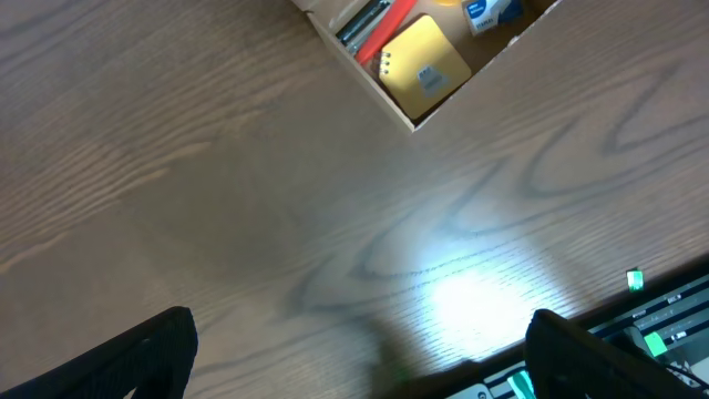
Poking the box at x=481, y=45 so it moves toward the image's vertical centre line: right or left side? right
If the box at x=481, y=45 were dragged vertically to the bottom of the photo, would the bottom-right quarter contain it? yes
